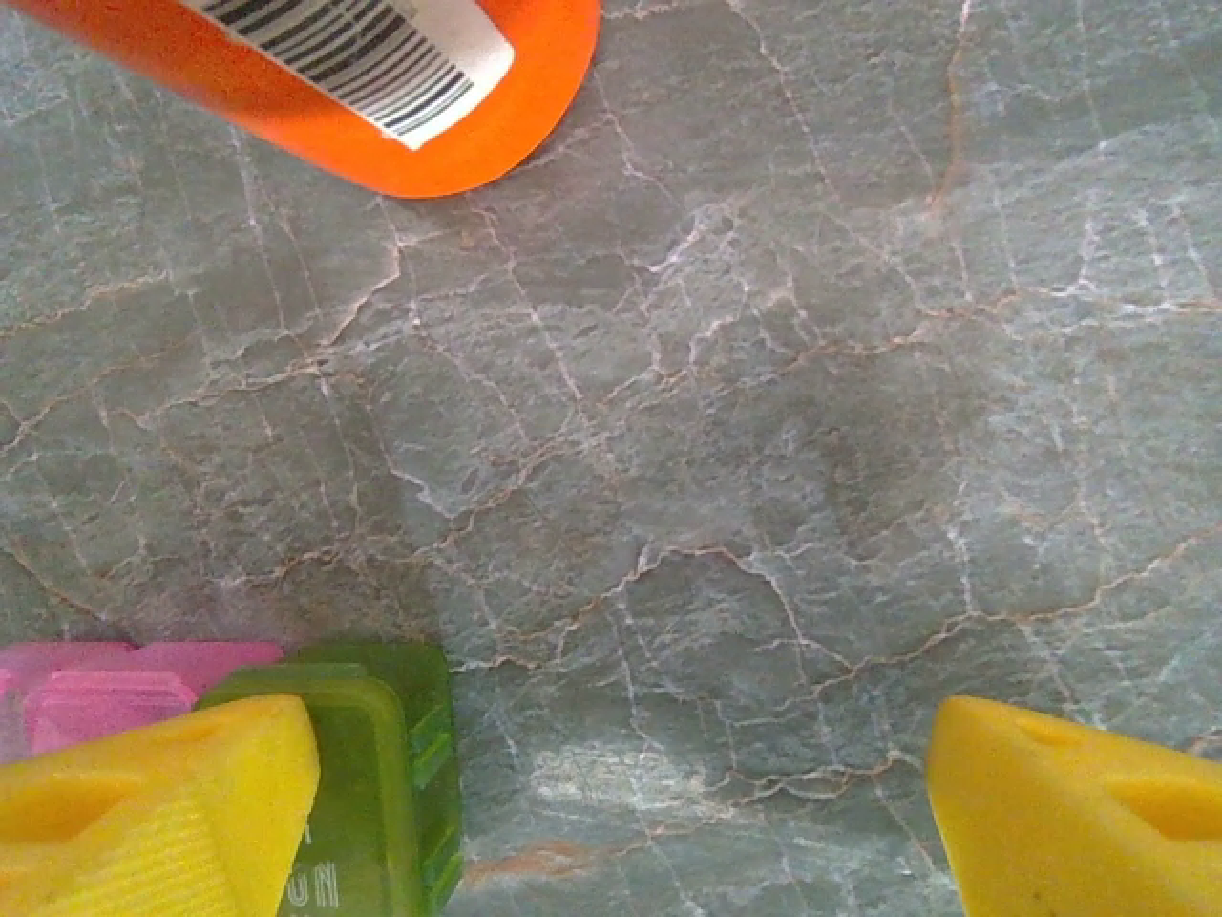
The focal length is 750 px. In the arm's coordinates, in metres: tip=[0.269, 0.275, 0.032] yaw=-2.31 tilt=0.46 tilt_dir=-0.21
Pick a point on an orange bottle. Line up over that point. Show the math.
Orange bottle: pixel (287, 86)
Going straight down, the gripper lands at: (648, 684)
Error right in the image ≈ -0.026 m
Error up in the image ≈ 0.071 m
Image right, in the arm's axes = (cos(yaw), sin(yaw)) = (cos(-2.31), sin(-2.31)) = (-0.674, -0.739)
Image up, in the arm's axes = (-sin(yaw), cos(yaw)) = (0.739, -0.674)
Move = error right · image right + error up · image up = -0.026 · (-0.674, -0.739) + 0.071 · (0.739, -0.674) = (0.070, -0.029) m
Goal = tip + move = (0.269, 0.275) + (0.070, -0.029) = (0.339, 0.246) m
Distance to move = √(0.070² + (-0.029)²) = 0.076 m
Lined up before moving (within 0.02 m)? 0.076 ≥ 0.02, so no
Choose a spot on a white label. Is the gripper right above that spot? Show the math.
White label: pixel (363, 42)
Going straight down, the gripper lands at: (648, 684)
Error right in the image ≈ -0.017 m
Error up in the image ≈ 0.074 m
Image right, in the arm's axes = (cos(yaw), sin(yaw)) = (cos(-2.31), sin(-2.31)) = (-0.674, -0.739)
Image up, in the arm's axes = (-sin(yaw), cos(yaw)) = (0.739, -0.674)
Move = error right · image right + error up · image up = -0.017 · (-0.674, -0.739) + 0.074 · (0.739, -0.674) = (0.066, -0.037) m
Goal = tip + move = (0.269, 0.275) + (0.066, -0.037) = (0.335, 0.238) m
Distance to move = √(0.066² + (-0.037)²) = 0.076 m
Lined up (within 0.02 m)? 0.076 ≥ 0.02, so no
